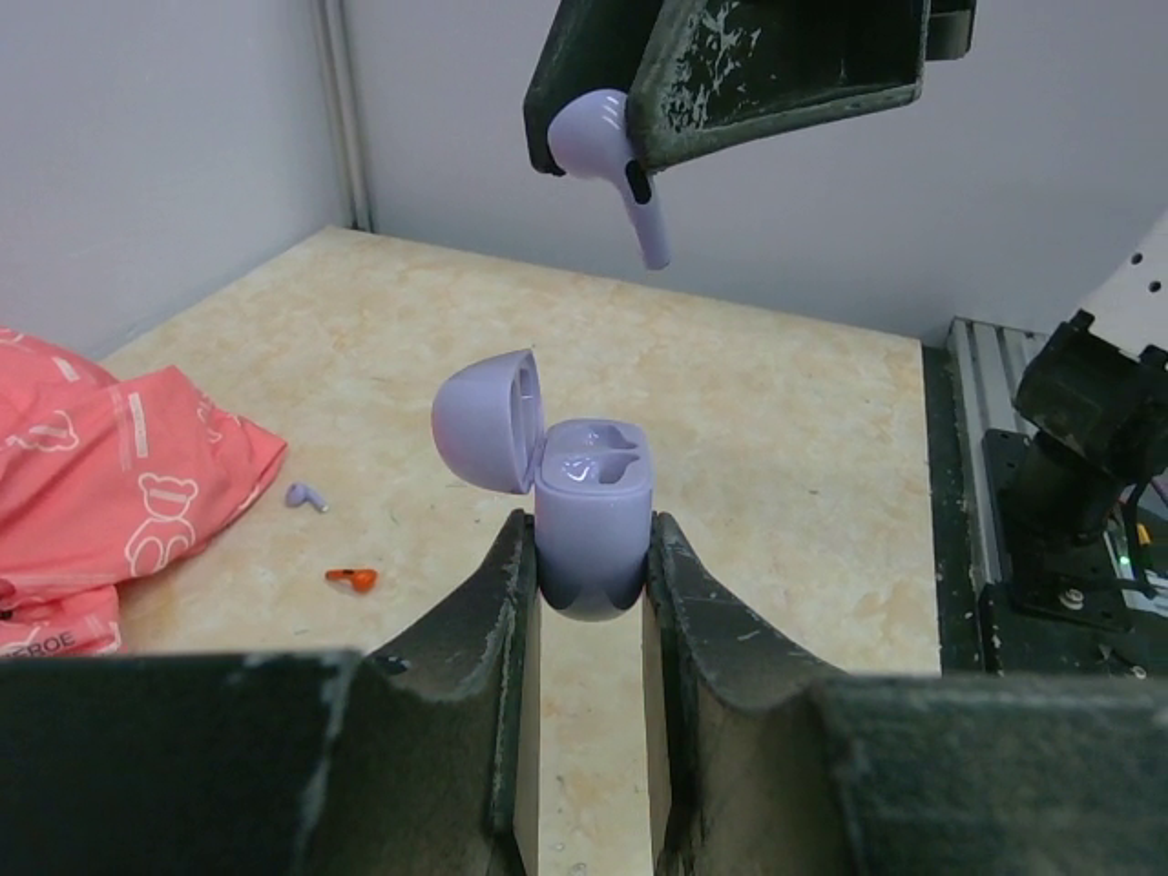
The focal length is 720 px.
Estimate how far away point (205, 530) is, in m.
0.444
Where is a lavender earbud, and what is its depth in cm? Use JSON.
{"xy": [590, 145], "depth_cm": 11.4}
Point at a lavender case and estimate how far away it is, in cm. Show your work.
Pixel: (586, 466)
Endpoints: (481, 361), (642, 580)
Apparent size = √((642 - 481)² + (580 - 361)²) = 272 px
Real size ≈ 4.6 cm
Depth = focal length · real size / apparent size = 720 · 4.6 / 272 = 12.2 cm
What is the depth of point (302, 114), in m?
0.798
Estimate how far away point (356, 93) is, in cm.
83.4
